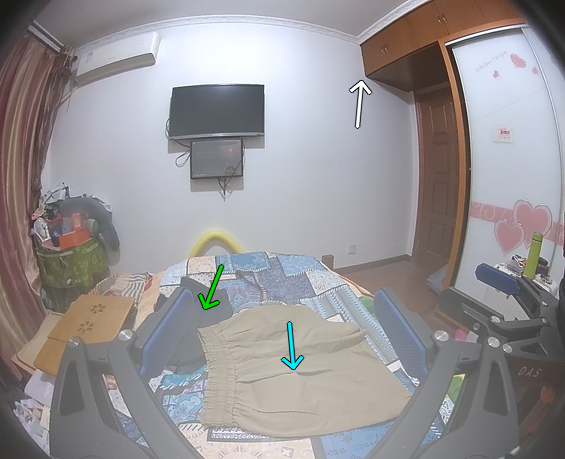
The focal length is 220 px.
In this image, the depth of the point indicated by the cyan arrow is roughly 0.35 m.
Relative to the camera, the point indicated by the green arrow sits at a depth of 0.63 m.
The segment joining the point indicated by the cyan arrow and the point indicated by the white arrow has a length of 2.34 m.
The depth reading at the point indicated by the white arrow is 1.73 m.
